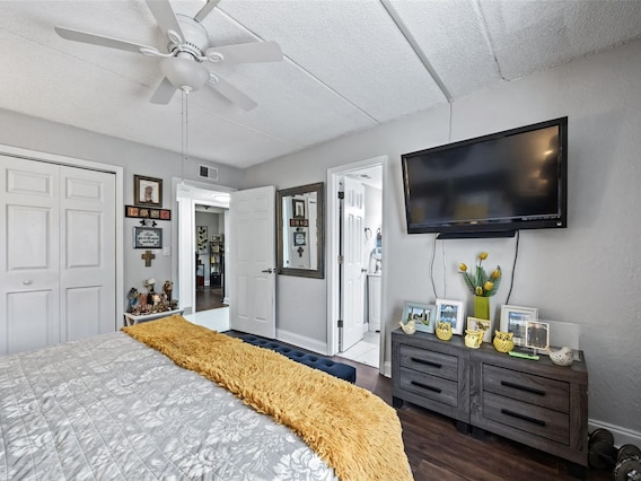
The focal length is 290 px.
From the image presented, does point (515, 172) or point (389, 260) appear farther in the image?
point (389, 260)

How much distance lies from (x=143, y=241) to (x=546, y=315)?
388 centimetres

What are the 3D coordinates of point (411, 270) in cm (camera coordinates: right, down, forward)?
(82, 27, 262)

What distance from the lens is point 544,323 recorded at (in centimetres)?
187

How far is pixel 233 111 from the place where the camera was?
2.57m

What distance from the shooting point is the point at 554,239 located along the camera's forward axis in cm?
197

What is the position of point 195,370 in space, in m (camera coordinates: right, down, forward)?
(-0.61, 0.64, 1.42)

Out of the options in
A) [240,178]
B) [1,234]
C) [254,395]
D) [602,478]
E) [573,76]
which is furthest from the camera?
[240,178]

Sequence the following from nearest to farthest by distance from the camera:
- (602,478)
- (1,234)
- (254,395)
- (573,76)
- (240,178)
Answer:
(254,395) → (602,478) → (573,76) → (1,234) → (240,178)

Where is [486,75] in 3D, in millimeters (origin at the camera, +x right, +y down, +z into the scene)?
(1179, -1173, 2060)

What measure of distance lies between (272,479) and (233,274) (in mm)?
3636

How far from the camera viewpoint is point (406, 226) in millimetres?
2568

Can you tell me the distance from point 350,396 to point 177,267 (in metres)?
3.14

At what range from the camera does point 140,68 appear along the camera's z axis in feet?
6.40

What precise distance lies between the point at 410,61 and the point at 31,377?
2680 mm

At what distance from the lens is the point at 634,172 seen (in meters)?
1.72

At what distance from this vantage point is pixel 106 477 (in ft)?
2.50

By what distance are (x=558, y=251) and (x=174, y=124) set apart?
3.39 m

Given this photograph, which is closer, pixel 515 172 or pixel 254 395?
pixel 254 395

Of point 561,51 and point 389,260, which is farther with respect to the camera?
point 389,260

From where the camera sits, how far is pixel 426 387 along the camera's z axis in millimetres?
2119

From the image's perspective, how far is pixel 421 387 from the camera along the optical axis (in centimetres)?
214

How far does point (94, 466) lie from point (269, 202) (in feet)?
10.5
